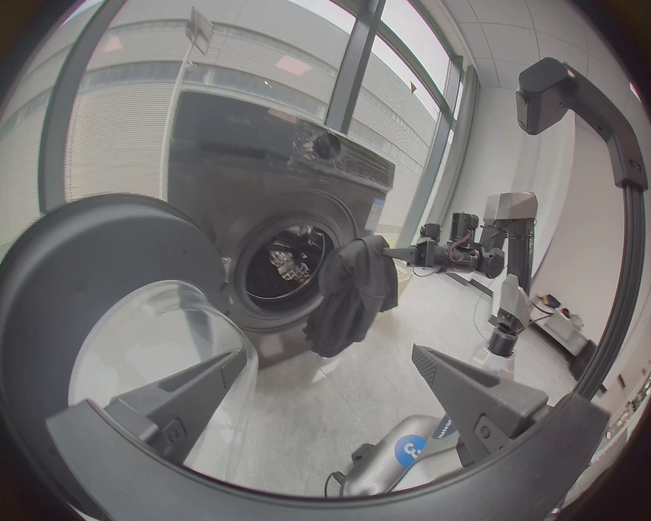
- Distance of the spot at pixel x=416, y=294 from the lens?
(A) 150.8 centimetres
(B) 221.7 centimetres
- A
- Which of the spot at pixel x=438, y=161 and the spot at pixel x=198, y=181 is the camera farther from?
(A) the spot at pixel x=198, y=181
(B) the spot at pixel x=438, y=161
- B
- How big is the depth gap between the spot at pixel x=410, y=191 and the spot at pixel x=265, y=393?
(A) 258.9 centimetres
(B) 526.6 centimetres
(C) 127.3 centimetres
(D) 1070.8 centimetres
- C
